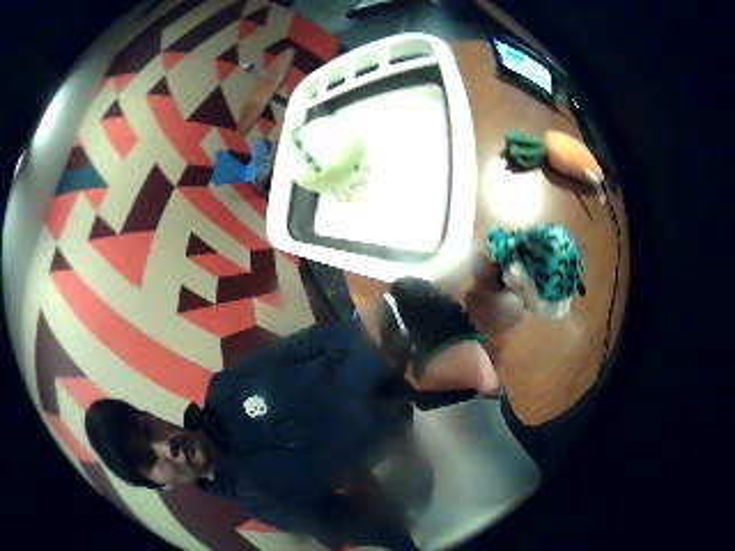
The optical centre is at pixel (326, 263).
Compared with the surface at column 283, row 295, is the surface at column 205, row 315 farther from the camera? nope
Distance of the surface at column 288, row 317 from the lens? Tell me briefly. 1.38 m from the camera.
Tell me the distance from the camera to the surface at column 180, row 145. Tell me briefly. About 1.35 m.
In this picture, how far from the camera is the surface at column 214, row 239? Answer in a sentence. I'd say 1.43 m.
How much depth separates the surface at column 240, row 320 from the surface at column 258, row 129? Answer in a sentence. I'd say 0.65 m.
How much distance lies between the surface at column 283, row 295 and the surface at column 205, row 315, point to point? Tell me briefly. Around 0.68 m, point to point.
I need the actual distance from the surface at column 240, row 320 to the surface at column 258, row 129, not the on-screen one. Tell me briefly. Somewhere around 2.16 m.
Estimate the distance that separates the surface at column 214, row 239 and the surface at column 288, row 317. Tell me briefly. 0.95 m or so.
